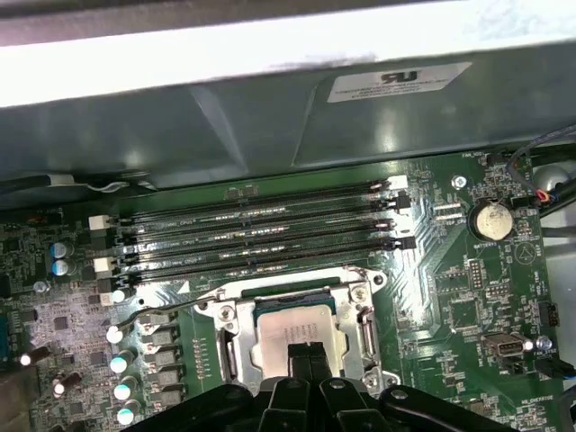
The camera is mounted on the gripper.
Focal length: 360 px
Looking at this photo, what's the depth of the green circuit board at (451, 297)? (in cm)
19.4
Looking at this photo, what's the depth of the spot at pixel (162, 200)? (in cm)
18.7
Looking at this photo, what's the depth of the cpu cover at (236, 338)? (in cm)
18.2
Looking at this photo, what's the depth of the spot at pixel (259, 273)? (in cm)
18.9
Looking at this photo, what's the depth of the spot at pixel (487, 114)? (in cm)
12.4
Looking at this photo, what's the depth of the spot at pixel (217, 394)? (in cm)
10.4
